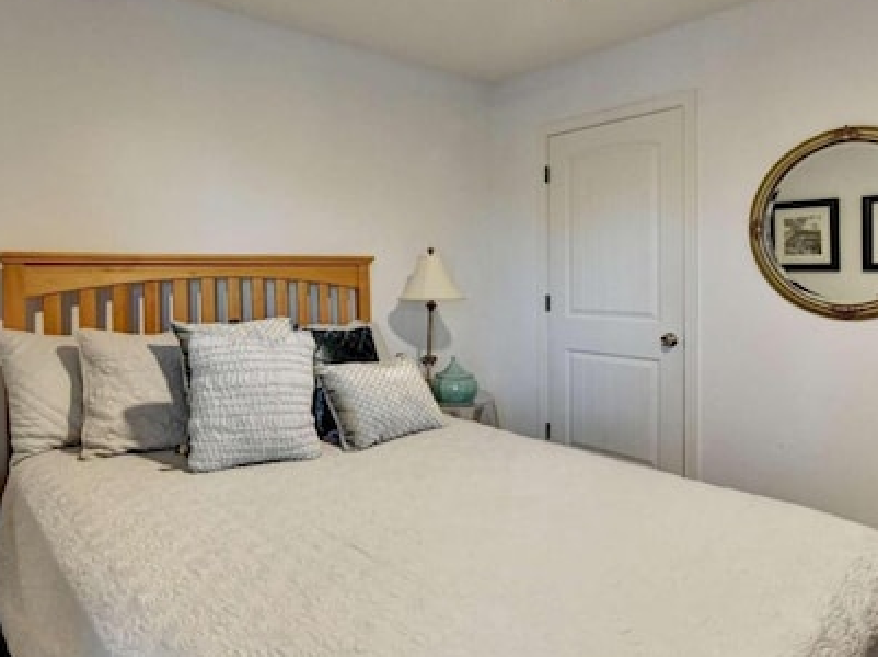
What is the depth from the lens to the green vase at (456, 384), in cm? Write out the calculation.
Edges: (453, 356), (453, 406)
Real size across the line of sight ≈ 23.8 cm
Size in the image = 406 - 356 = 50 px
Focal length ≈ 650 px
Distance from the camera = focal length × real size / size in the image = 650 × 23.8 / 50 = 309.4 cm
